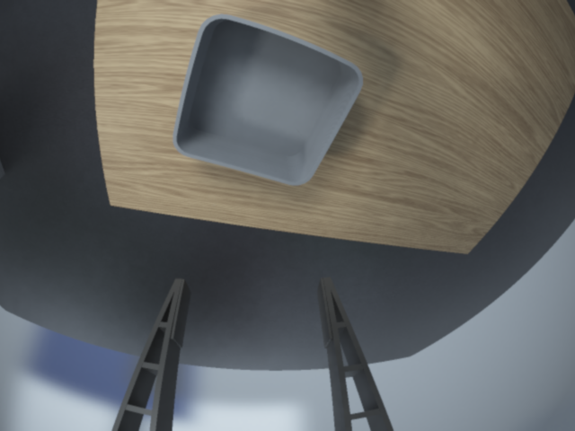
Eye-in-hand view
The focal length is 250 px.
**Question:** Identify the one closer to the camera: the bin located at column 262, row 100 or the spot at pixel column 204, row 318.
**Answer:** The bin located at column 262, row 100

**Question:** Which is nearer in depth, the spot at pixel column 68, row 77 or the spot at pixel column 78, row 273?
**Answer:** The spot at pixel column 68, row 77

**Question:** Straight-line distance, the spot at pixel column 370, row 155 to the bin located at column 262, row 100?
**Answer:** 19.9 cm

**Question:** Say the depth of the spot at pixel column 370, row 155.
**Answer:** 40.0 cm

